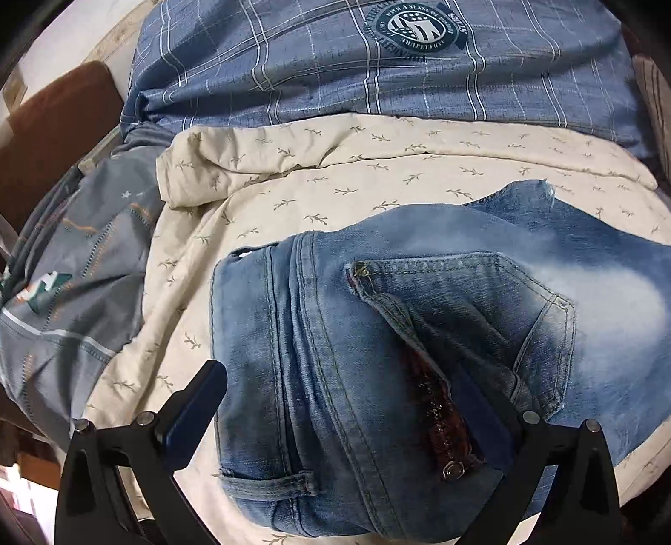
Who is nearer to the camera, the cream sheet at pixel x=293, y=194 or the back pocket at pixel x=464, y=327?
Out of the cream sheet at pixel x=293, y=194 and the back pocket at pixel x=464, y=327, closest to the camera is the back pocket.
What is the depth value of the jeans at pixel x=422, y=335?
The camera is separated from the jeans at pixel x=422, y=335 by 113 millimeters.
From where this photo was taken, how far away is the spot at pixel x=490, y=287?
Along the camera's viewing axis, the spot at pixel x=490, y=287 is 129 millimeters out.
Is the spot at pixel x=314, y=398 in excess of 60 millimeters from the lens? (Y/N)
Y
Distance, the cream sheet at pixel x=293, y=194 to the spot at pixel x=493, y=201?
The Euclidean distance from the cream sheet at pixel x=293, y=194 to the spot at pixel x=493, y=201 measures 209 millimeters.
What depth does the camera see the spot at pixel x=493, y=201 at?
From where the picture was taken, the spot at pixel x=493, y=201 is about 181 millimeters away.
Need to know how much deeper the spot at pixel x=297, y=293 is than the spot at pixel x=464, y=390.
Along the depth axis, the spot at pixel x=297, y=293 lies beyond the spot at pixel x=464, y=390 by 53 millimeters.
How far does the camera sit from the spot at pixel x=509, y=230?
The distance between the lens and the spot at pixel x=509, y=230 is 152 millimeters.
